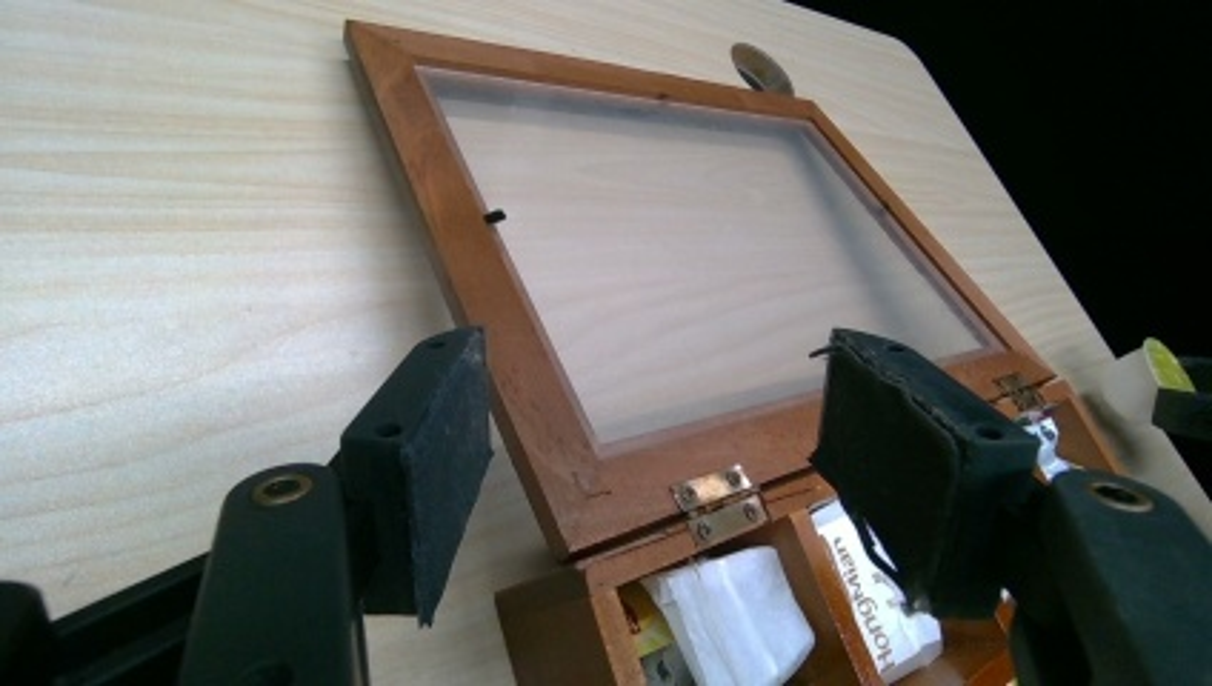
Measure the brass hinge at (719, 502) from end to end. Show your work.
Real span ≈ 1.5 cm
Edges: (708, 474), (732, 535)
Apparent span = sqrt((732 - 708)^2 + (535 - 474)^2) = 66 px
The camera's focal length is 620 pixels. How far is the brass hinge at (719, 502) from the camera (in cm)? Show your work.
Depth = focal length * real span / apparent span = 620 * 1.5 / 66 = 14.1 cm
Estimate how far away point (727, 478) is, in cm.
15.6
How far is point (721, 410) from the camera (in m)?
0.233
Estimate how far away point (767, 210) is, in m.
0.313
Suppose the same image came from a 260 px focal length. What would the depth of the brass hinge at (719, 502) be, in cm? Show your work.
Depth = focal length * real span / apparent span = 260 * 1.5 / 66 = 5.9 cm
